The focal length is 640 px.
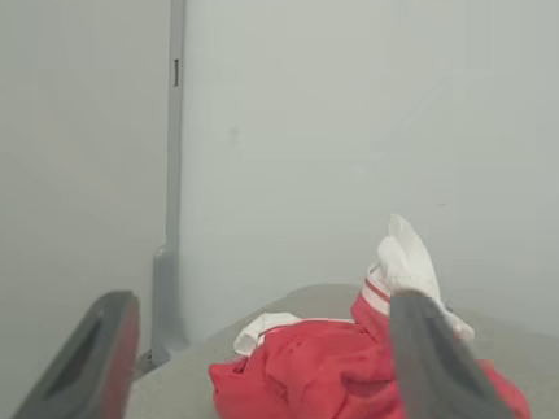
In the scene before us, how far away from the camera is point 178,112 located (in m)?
0.929

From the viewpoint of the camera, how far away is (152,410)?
403 mm

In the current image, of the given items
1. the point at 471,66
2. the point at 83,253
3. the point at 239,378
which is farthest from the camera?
the point at 83,253

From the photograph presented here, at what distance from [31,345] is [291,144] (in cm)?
42.2

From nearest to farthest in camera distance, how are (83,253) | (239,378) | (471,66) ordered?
(239,378) → (471,66) → (83,253)

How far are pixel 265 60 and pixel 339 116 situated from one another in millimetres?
127

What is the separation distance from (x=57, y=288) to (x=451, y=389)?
79.0 cm

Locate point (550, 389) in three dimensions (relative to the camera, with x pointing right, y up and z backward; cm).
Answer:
(19.0, -12.7, -43.3)

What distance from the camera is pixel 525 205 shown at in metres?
0.704

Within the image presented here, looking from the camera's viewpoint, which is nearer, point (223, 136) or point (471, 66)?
point (471, 66)

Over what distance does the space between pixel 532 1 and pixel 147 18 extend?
18.20 inches

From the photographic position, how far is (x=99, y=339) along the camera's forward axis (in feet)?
0.297

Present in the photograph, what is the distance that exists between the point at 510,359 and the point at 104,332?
0.443 m

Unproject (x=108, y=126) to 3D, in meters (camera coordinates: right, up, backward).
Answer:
(-0.219, 0.105, -0.818)

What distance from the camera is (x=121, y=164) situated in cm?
84.9

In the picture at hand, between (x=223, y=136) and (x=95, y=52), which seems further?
(x=223, y=136)

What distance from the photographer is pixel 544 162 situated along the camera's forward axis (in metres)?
0.685

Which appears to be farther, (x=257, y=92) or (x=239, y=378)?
(x=257, y=92)

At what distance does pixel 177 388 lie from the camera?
0.427 metres

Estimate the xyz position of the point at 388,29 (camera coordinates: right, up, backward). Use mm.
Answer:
(124, 206, -747)

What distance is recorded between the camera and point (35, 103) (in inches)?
28.12

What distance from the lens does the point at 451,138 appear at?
73.3 centimetres

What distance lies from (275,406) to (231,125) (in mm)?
603
